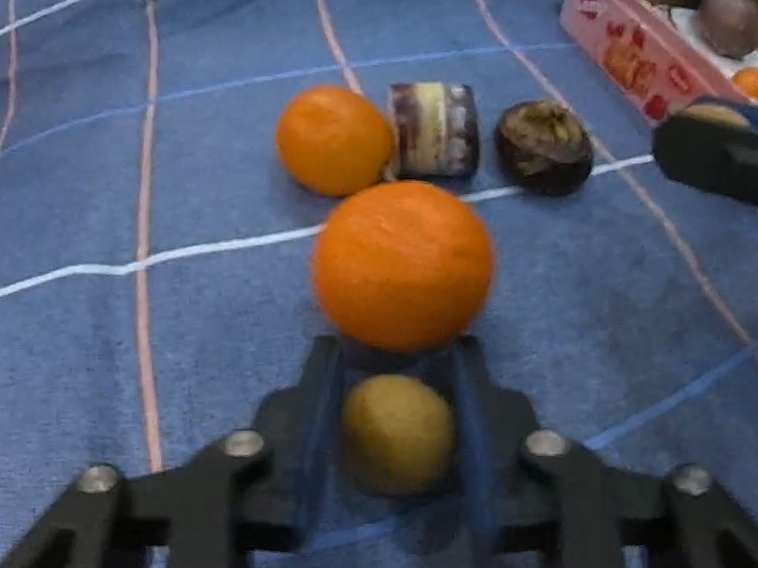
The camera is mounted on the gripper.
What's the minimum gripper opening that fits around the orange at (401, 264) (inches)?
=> 1.7
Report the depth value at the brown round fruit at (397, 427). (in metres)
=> 0.097
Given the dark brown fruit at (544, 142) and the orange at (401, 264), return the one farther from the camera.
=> dark brown fruit
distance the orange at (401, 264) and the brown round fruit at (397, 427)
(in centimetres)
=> 3.5
